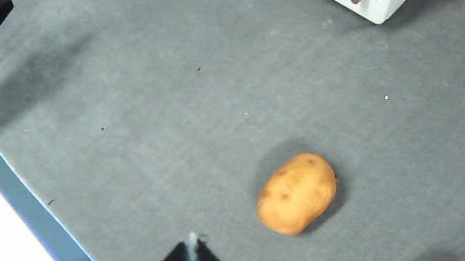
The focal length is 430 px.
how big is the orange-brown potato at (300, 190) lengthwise approx. 4 inches
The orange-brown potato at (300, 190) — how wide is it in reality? approx. 2 inches
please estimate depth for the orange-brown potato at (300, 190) approx. 16 inches
